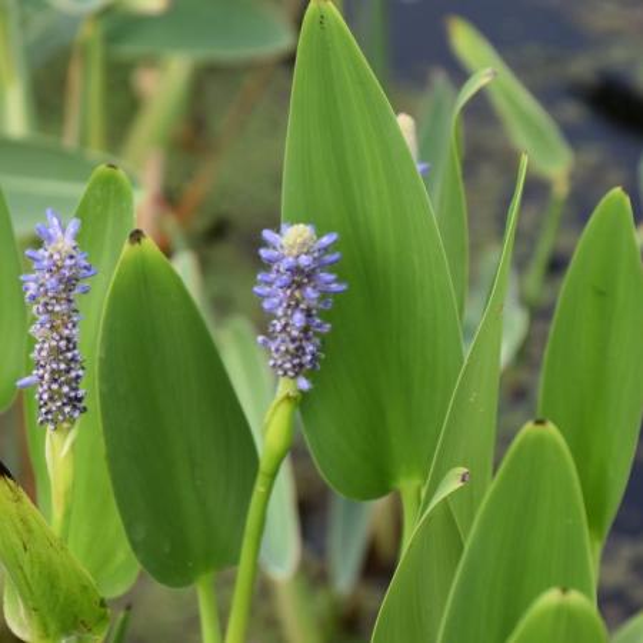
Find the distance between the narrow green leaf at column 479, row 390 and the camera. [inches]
31.2 in
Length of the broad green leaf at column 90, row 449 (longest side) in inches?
6.2 in
